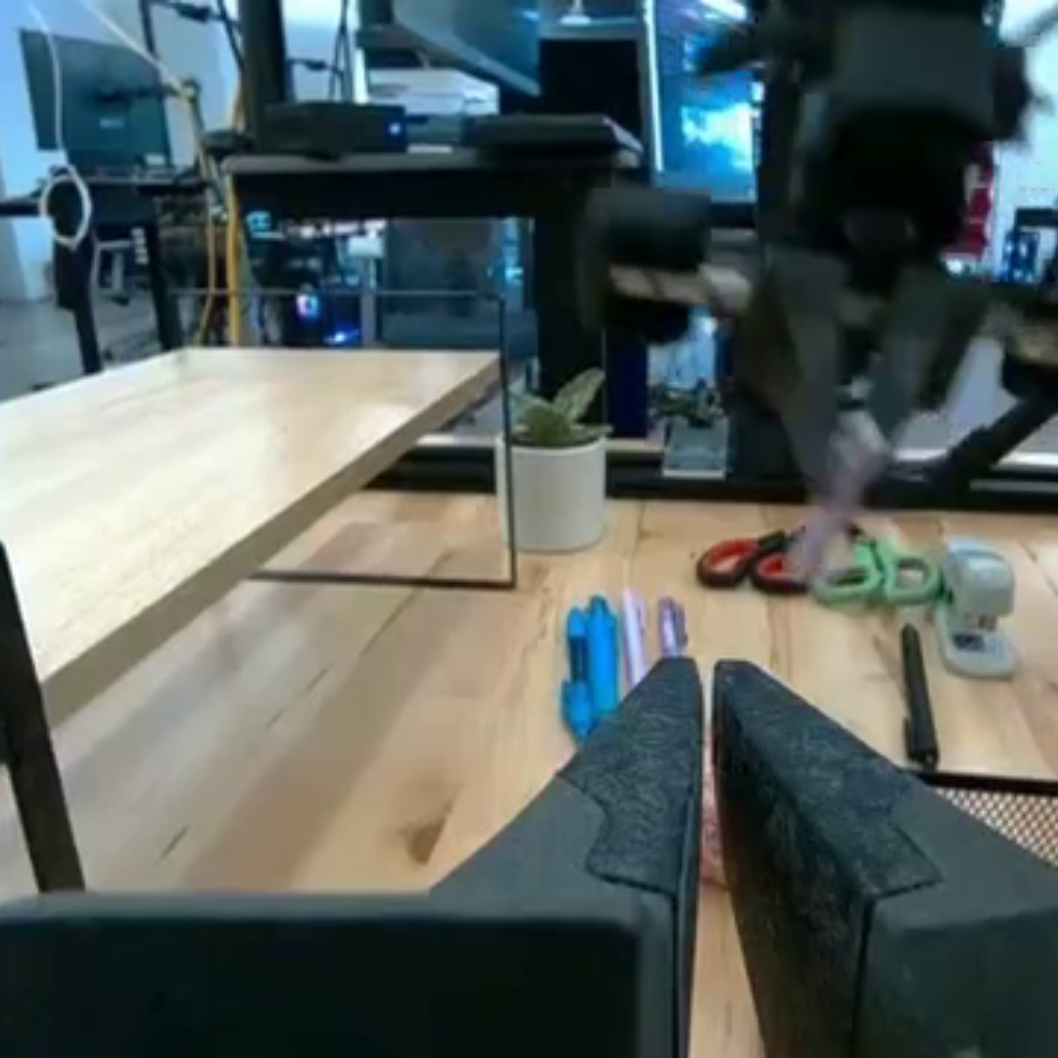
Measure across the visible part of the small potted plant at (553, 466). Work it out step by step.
Real size ~ 10.5 cm
Endpoints: (553, 398), (553, 551)
Size in pixels = 551 - 398 = 153 px
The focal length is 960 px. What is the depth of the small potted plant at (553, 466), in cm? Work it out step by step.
Depth = focal length * real size / size in pixels = 960 * 10.5 / 153 = 65.9 cm
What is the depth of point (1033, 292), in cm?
31.0
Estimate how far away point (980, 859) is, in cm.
6.2
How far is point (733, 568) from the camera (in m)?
0.614
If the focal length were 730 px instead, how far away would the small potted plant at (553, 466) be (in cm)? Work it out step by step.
Depth = focal length * real size / size in pixels = 730 * 10.5 / 153 = 50.1 cm
